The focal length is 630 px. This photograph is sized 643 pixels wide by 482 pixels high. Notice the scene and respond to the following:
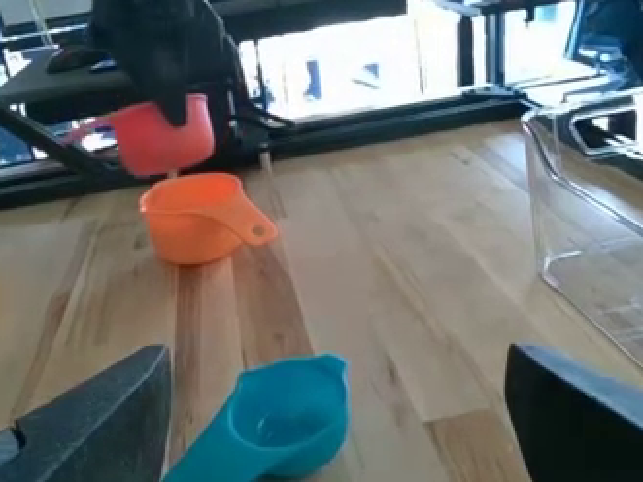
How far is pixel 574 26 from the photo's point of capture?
3.439 meters

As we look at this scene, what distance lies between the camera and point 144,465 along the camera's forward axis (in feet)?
0.290

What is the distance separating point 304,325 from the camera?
1.375ft

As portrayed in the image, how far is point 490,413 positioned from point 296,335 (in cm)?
13.6

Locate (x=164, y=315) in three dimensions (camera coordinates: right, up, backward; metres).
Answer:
(-0.115, -0.055, -0.453)

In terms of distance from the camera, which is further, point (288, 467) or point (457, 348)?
point (457, 348)

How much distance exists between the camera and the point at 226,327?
430mm

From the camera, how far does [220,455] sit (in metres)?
0.281

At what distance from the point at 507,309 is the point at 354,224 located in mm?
182

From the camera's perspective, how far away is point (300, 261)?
506mm

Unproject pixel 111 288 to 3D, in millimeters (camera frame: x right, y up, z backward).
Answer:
(-170, -39, -501)

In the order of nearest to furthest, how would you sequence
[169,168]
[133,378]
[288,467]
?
[133,378] < [288,467] < [169,168]

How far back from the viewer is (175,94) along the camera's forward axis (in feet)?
1.493

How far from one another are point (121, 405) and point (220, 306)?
0.381 metres

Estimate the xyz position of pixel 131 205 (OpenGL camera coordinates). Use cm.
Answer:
(-20.6, 3.8, -67.1)

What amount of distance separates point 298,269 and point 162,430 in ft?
1.296

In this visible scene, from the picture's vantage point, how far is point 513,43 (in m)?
3.434

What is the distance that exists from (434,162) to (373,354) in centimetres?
34.4

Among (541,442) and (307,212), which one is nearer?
(541,442)

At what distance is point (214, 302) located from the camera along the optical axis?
462 mm

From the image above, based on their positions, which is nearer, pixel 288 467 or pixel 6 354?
pixel 288 467

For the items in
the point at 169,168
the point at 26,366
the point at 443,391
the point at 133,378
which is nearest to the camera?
the point at 133,378

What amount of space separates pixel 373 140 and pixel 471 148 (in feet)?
0.401
